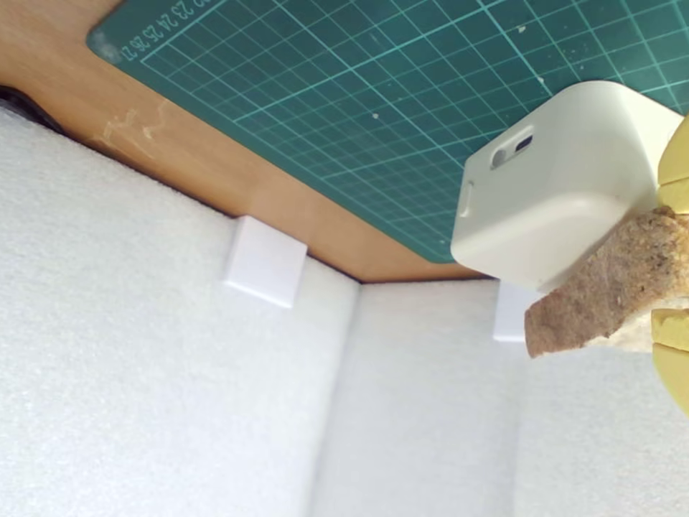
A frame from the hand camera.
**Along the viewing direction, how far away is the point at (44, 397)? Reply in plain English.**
It's roughly 38.5 cm from the lens.

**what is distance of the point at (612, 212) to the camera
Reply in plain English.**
21.1 cm, roughly.

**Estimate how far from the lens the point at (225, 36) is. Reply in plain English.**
The point at (225, 36) sits about 26.0 cm away.

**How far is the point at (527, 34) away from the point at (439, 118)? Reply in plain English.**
approx 7.1 cm

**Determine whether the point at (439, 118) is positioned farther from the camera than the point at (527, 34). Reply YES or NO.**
YES.

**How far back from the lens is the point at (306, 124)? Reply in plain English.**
31.4 cm from the camera.

